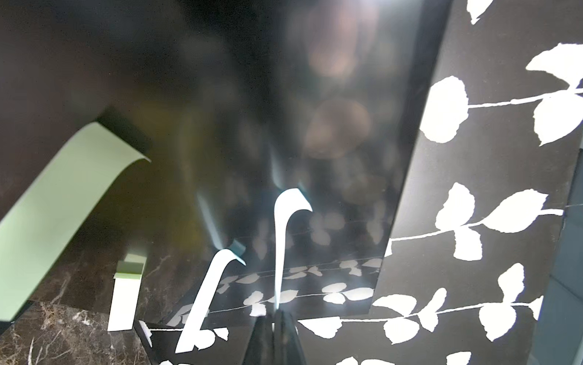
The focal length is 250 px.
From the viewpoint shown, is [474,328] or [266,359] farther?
[474,328]

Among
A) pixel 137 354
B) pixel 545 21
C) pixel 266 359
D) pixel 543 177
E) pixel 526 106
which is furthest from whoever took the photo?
pixel 137 354

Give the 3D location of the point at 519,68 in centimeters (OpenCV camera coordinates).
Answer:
(35.8, -16.9, 43.2)

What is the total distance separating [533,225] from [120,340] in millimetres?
897

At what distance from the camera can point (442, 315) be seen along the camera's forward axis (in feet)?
1.949

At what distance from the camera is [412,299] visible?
1.904 ft

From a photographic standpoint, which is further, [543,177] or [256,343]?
[543,177]

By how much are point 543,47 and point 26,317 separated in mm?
906

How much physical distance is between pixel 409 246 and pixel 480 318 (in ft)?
0.822

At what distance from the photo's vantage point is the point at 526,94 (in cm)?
44.5

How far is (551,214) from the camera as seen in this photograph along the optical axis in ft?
1.686

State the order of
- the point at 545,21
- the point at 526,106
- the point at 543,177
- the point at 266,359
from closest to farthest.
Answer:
the point at 266,359 < the point at 545,21 < the point at 526,106 < the point at 543,177

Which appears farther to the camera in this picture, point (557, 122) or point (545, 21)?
point (557, 122)

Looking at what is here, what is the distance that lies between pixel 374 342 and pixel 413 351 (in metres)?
0.097

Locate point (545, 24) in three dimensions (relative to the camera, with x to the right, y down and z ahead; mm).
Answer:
(377, -222, 414)

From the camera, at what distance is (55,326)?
39.5 centimetres

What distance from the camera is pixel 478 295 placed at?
22.63 inches

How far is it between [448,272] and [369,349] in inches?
10.41

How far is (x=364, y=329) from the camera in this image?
2.017 feet

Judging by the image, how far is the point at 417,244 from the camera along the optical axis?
21.04 inches

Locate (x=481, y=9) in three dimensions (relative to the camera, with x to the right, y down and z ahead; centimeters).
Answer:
(28.3, -24.3, 40.6)

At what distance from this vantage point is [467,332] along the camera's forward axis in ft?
1.999

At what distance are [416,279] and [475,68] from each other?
39.2 centimetres
